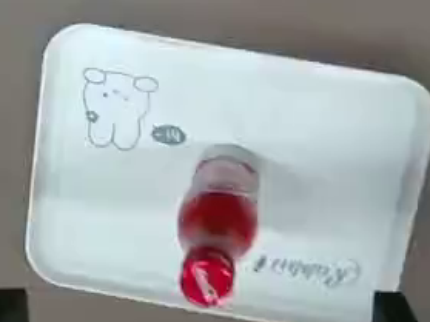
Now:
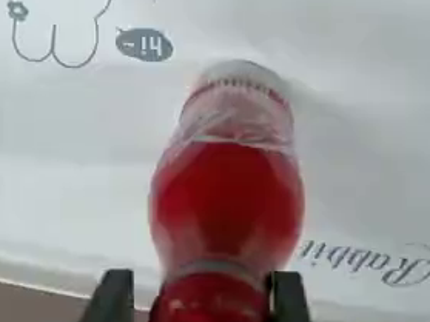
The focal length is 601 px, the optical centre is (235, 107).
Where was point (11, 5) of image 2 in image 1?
[88, 113]
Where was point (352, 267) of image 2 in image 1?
[304, 275]
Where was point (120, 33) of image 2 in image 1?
[154, 128]
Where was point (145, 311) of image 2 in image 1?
[170, 309]
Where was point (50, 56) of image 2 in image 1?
[111, 143]
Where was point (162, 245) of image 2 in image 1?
[183, 242]
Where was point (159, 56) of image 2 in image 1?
[178, 141]
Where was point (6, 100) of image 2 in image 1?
[83, 171]
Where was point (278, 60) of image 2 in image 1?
[250, 144]
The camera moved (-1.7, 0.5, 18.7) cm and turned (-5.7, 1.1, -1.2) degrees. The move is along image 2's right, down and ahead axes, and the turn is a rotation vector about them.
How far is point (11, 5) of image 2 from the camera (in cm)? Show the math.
Match in image 1: (88, 113)
Lens distortion: small
With the camera's turn undone = (88, 113) rotated by (5.7, -1.1, 1.2) degrees = (76, 50)
Disparity in x = 76 - 11 = 65 px
Pixels from centre = 76 - 235 = -159 px
Depth = (focal length × move right - pixels from centre × move ahead) / disparity = (601 × (-1.7) - (-159) × 18.7) / 65 = (-1021.7 - (-2973.3)) / 65 = 1951.6 / 65 = 30.0 cm
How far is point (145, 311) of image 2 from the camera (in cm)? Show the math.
Match in image 1: (170, 309)
Lens distortion: small
With the camera's turn undone = (170, 309) rotated by (5.7, -1.1, 1.2) degrees = (157, 243)
Disparity in y = 243 - 311 = -68 px
Pixels from centre = 243 - 107 = 136 px
Depth = (focal length × move down - pixels from centre × move ahead) / disparity = (601 × 0.5 - 136 × 18.7) / (-68) = (300.5 - 2543.2) / (-68) = -2242.7 / (-68) = 33.0 cm
